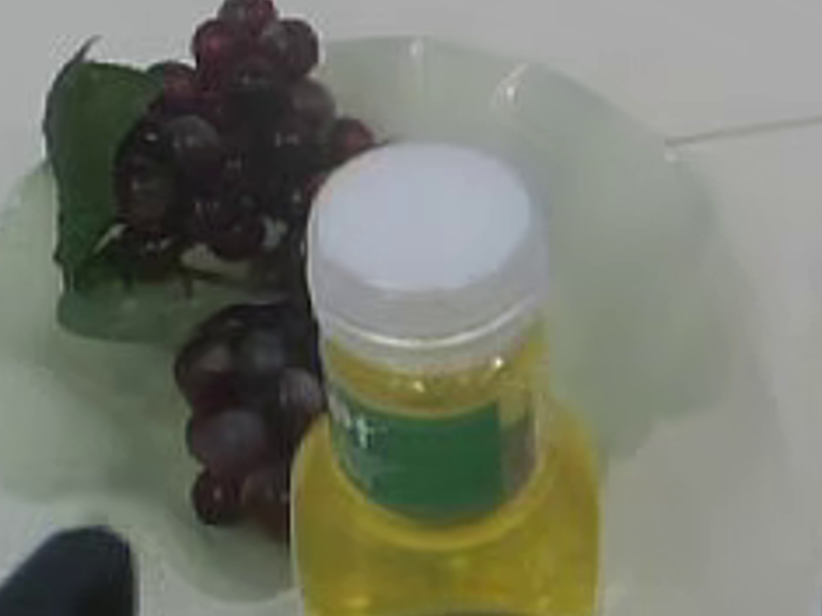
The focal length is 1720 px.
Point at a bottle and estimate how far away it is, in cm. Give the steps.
Pixel: (449, 481)
Edges: (292, 530), (596, 530)
Size in pixels = 596 - 292 = 304 px
Real size ~ 5.8 cm
Depth = focal length * real size / size in pixels = 1720 * 5.8 / 304 = 32.8 cm
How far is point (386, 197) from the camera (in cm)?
29.1
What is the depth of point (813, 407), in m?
0.512
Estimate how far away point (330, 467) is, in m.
0.326
